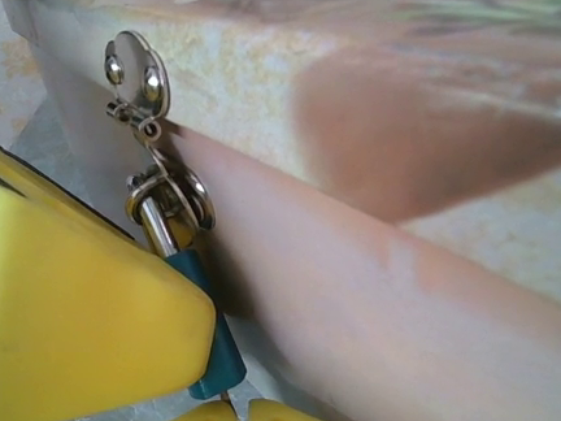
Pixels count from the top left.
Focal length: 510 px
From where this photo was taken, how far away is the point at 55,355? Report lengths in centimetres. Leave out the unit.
6.7

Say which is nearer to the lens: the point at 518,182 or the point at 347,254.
point at 518,182

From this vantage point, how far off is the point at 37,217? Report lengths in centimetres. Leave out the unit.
6.6

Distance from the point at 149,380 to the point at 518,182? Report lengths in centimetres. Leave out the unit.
6.0

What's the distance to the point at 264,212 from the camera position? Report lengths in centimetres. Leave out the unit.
8.2

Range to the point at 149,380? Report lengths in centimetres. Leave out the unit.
7.7

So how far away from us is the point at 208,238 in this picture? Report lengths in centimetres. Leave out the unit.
9.8

